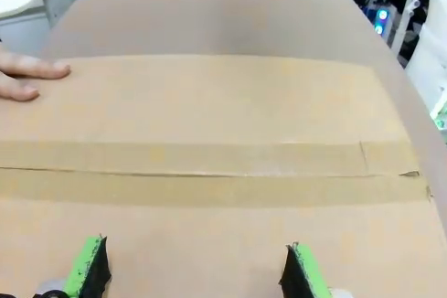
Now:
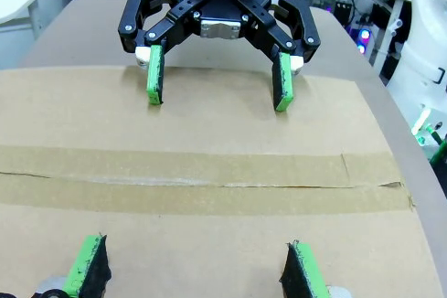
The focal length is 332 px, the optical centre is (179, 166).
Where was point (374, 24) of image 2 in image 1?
[391, 4]
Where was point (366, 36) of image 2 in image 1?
[383, 16]
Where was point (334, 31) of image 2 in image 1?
[351, 13]
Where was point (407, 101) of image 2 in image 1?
[426, 85]
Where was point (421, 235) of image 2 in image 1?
[439, 226]
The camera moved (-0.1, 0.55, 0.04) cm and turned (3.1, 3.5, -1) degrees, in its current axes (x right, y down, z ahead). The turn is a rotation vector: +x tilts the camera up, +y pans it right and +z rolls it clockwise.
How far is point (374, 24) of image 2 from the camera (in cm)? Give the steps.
In image 1: (391, 4)
Lens distortion: too large to triangulate
Depth by eye ~ 176.1 cm
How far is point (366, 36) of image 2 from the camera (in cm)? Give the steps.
In image 1: (383, 16)
Lens distortion: too large to triangulate
Depth by eye ~ 177.5 cm
